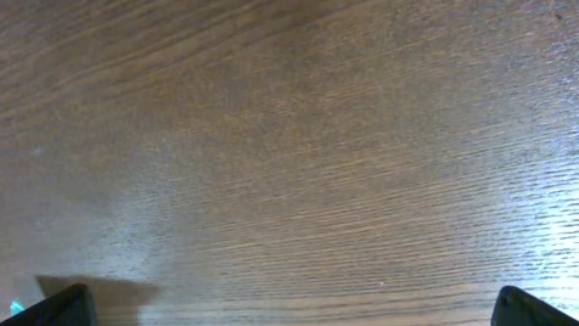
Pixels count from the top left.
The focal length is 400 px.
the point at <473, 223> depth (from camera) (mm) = 184
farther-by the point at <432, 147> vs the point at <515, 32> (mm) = 25
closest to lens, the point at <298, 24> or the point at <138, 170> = point at <298, 24>
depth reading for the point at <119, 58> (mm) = 199
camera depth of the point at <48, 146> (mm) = 235
